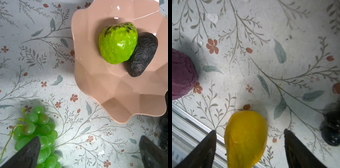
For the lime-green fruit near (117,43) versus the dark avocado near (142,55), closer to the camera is the lime-green fruit.
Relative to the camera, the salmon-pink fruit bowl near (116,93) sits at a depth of 22.5 centimetres.
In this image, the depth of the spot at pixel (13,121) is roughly 20.5 centimetres.
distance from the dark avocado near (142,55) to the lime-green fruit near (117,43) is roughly 6.8 centimetres
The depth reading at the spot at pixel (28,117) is 17.8 centimetres.
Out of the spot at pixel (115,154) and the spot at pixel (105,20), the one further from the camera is the spot at pixel (115,154).
